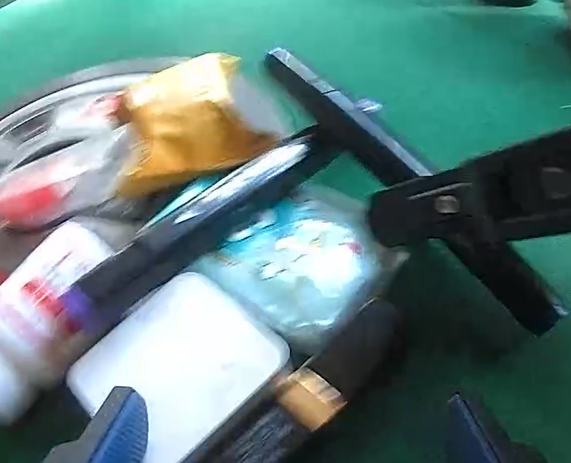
Distance of the white charger seen at 185,360 from the lens? Answer: 12.8 cm.
Would you say the yellow pouch seen at 194,121 lies more than 10 cm from where the camera is? Answer: Yes.
What is the true 3D distance from the teal packet seen at 302,262 to the white pill bottle seen at 19,328? Answer: 8.6 cm.
So which is further, the dark tube seen at 292,419 or the teal packet seen at 302,262? Answer: The teal packet.
Calculate the distance from point 251,156 to the dark tube seen at 292,419. Answer: 10.1 cm.
